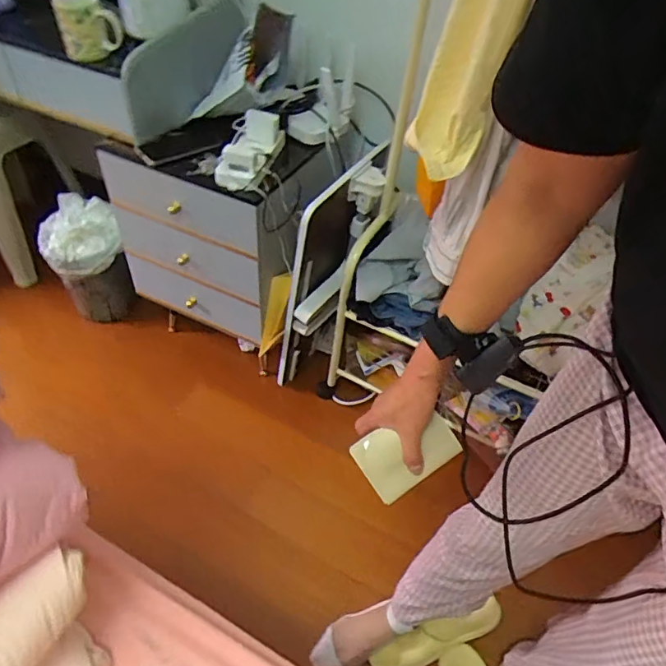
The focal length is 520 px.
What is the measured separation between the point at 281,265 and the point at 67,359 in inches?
29.06

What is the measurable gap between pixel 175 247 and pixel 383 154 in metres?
0.510

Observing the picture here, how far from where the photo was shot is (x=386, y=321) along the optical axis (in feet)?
3.690

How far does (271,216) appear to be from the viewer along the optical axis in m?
1.067

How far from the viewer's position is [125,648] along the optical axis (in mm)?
557

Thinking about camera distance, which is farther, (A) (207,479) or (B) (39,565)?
(A) (207,479)

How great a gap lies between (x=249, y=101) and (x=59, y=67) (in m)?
0.395

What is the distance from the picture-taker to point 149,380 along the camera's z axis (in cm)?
144.0

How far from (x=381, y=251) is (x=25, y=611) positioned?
84.1cm

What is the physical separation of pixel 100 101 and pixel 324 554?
1.108 meters

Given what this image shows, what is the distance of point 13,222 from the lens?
5.487 ft

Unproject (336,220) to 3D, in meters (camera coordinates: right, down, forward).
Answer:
(0.008, -0.244, 1.129)

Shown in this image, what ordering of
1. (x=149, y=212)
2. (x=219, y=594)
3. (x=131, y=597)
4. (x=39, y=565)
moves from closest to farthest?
(x=39, y=565)
(x=131, y=597)
(x=219, y=594)
(x=149, y=212)

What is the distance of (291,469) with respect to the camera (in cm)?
125.1

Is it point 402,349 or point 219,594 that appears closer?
point 219,594

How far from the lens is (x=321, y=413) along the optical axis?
1.382 m

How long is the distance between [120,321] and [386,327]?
84.1 cm

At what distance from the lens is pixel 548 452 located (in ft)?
1.959

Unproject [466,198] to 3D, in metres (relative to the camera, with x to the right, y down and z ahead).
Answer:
(0.213, -0.214, 0.828)

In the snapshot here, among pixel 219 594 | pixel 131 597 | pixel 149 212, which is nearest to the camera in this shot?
pixel 131 597

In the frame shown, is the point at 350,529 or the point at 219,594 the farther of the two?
the point at 350,529

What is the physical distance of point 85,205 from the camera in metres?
1.438

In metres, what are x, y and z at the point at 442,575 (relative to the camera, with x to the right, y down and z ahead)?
(0.177, 0.392, 0.835)
